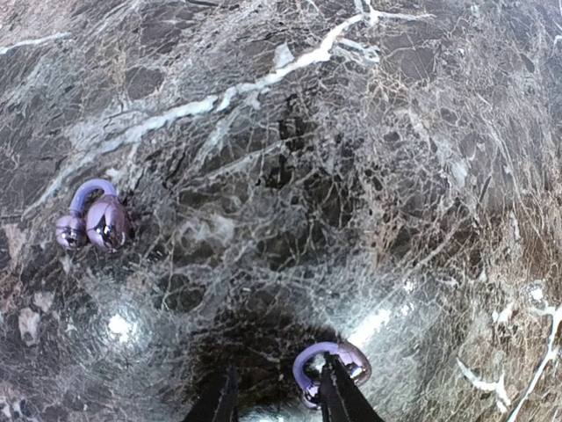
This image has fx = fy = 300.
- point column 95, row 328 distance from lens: 9 cm
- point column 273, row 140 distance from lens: 11 cm
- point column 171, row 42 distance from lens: 11 cm
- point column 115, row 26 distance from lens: 11 cm
